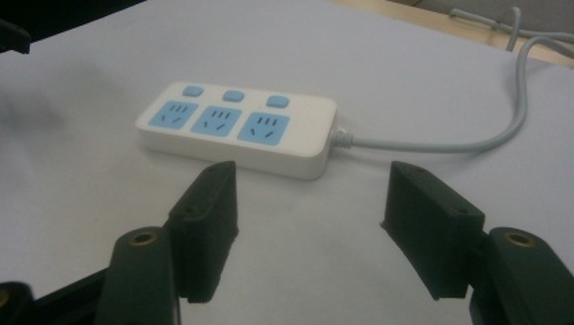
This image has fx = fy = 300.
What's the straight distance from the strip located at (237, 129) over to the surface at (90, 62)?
0.290 meters.
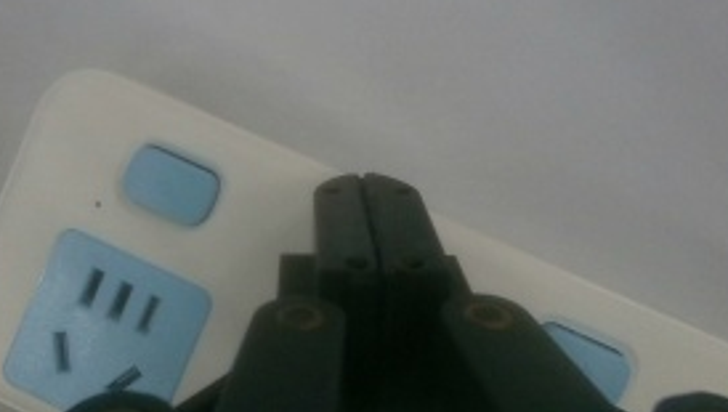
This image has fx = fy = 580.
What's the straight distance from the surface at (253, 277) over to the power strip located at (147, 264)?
0.021 meters.
